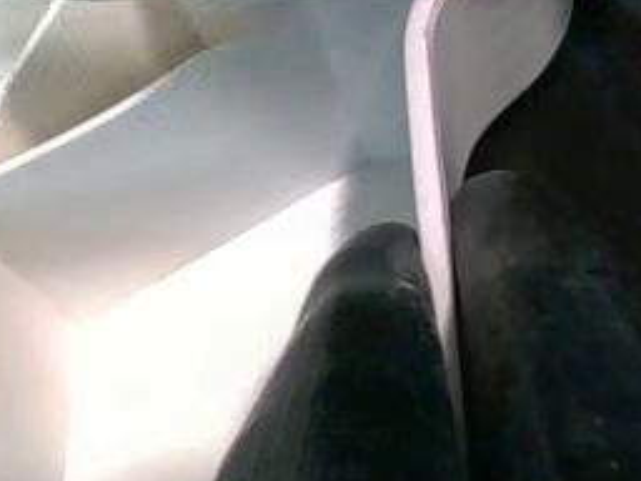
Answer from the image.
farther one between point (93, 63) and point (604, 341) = point (93, 63)
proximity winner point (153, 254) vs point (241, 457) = point (241, 457)
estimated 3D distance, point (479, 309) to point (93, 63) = 8 centimetres
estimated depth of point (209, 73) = 12 centimetres
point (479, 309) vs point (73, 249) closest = point (479, 309)
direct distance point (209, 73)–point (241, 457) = 6 centimetres
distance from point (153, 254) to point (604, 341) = 8 centimetres
